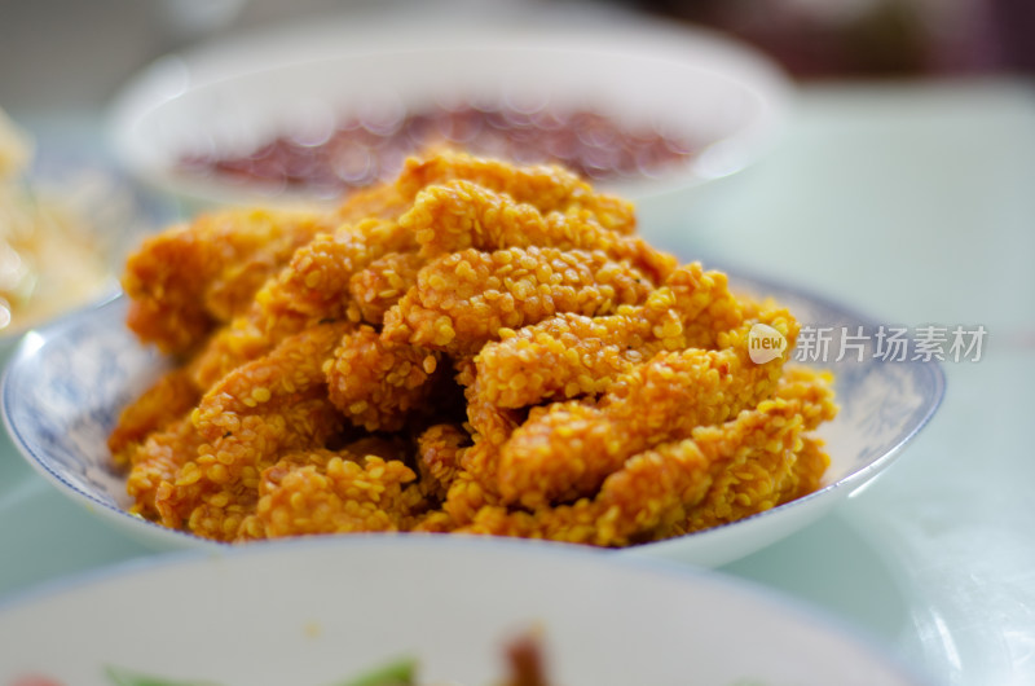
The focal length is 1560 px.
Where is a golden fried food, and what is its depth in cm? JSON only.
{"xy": [462, 374], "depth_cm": 32.5}
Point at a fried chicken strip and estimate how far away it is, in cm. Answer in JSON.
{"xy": [691, 476], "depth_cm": 30.3}
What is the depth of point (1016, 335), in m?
0.467
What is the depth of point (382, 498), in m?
0.315
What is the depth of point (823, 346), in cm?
38.2
